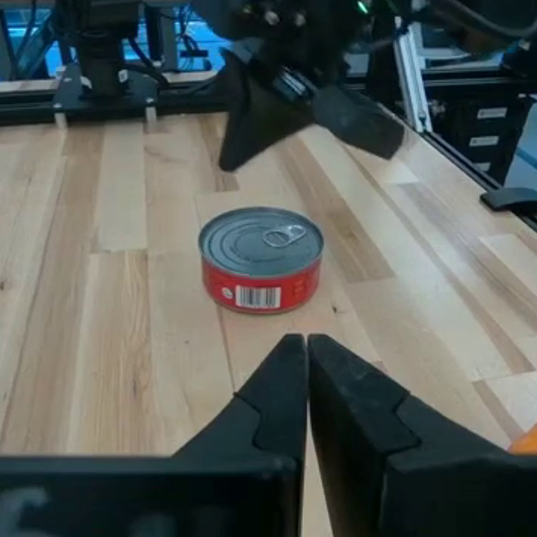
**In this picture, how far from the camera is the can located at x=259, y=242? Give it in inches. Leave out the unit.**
13.2

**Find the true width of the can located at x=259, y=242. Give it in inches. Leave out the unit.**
3.0

